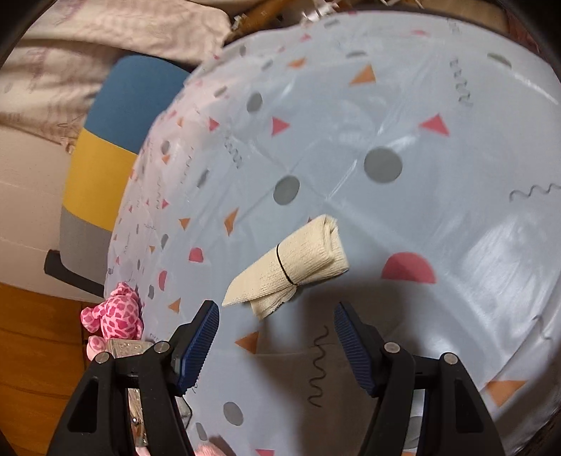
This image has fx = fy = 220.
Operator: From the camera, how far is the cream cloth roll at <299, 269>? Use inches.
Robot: 5.5 in
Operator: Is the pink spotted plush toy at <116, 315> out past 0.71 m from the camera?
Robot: Nope
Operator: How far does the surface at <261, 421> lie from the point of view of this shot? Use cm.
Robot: 14.7 cm
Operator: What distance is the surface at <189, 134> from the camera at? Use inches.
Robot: 13.4 in
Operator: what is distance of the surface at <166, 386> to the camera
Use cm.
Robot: 4.8 cm
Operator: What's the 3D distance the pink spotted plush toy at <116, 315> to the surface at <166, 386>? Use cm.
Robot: 39.6 cm
